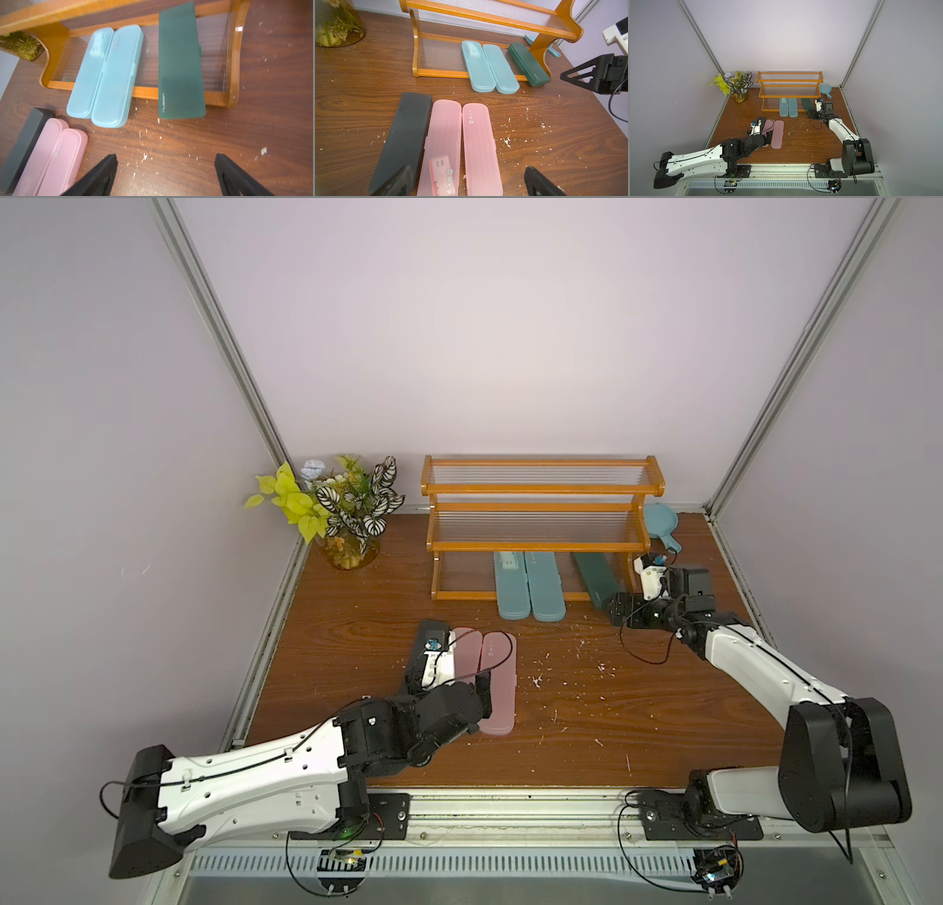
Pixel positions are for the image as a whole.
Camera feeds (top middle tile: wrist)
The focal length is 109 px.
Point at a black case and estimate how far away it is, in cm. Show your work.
Position in the image: (409, 136)
Endpoints: (386, 139), (421, 151)
Apparent span = sqrt((421 - 386)^2 + (151 - 139)^2) = 37 px
Physical span ≈ 7.3 cm
Distance = focal length * physical span / apparent span = 109 * 7.3 / 37 = 21.5 cm
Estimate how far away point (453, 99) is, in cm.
31.8
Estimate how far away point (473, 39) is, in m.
0.480
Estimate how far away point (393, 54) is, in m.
0.345
